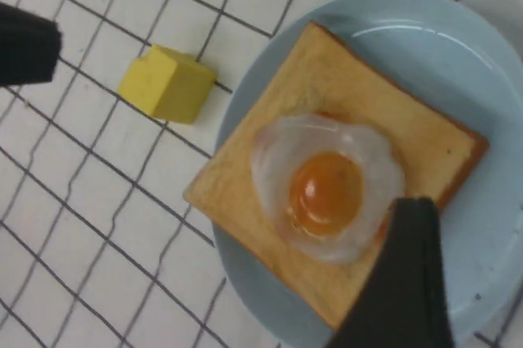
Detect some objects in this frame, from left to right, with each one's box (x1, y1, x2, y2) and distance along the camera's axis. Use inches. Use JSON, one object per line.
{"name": "yellow block", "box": [117, 45, 216, 124], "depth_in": 16.0}
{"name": "toast slice", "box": [184, 23, 488, 328], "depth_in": 12.8}
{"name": "fried egg", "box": [251, 115, 405, 264], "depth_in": 13.2}

